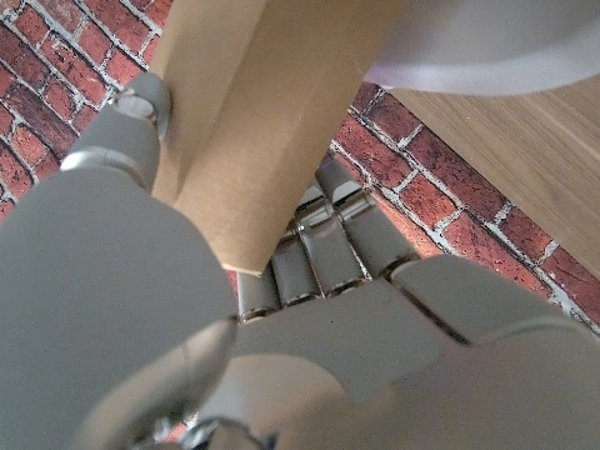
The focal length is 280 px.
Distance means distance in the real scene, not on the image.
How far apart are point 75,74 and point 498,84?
0.778 metres

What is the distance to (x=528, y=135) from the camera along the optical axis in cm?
40.3

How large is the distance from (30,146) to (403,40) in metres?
0.799

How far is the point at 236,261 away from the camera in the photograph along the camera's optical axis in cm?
10.7

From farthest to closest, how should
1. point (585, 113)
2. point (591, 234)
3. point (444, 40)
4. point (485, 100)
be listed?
point (591, 234)
point (485, 100)
point (585, 113)
point (444, 40)

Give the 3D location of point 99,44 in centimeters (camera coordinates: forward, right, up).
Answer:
(56.4, -44.3, 36.6)

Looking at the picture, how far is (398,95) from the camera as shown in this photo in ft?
1.731

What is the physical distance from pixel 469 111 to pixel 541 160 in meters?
0.106

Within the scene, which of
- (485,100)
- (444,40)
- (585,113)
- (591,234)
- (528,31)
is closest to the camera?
(528,31)

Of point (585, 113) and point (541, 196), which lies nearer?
point (585, 113)

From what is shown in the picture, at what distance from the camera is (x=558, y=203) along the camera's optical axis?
17.99 inches

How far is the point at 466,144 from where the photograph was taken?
49.8 cm

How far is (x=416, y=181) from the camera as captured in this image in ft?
1.751

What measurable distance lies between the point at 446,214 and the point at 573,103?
0.220 meters

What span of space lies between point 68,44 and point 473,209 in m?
0.886

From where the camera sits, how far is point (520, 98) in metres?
0.371

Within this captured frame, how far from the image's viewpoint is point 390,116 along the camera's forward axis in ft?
1.787

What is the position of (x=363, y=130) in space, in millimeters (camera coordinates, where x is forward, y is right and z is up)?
(545, 112, 161)

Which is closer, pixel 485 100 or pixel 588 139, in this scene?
pixel 588 139

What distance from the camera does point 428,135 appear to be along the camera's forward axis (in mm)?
541

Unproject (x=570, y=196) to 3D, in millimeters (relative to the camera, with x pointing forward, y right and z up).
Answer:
(431, 357, 34)

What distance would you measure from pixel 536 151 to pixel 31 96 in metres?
0.950

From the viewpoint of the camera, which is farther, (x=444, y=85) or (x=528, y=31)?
(x=444, y=85)
